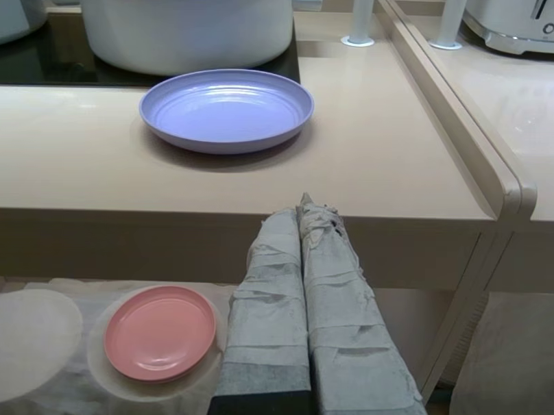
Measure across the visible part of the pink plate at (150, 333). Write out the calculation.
Actual size ≈ 19.3 cm
Endpoints: (105, 333), (214, 333)
Size in the image = 214 - 105 = 109 px
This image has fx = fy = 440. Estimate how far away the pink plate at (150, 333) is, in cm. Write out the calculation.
Depth = focal length · actual size / size in the image = 440 · 19.3 / 109 = 77.9 cm
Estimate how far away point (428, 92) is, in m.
0.560
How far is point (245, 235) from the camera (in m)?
0.393
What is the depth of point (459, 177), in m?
0.435
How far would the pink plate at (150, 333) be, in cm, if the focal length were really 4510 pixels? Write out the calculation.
Depth = focal length · actual size / size in the image = 4510 · 19.3 / 109 = 798.6 cm
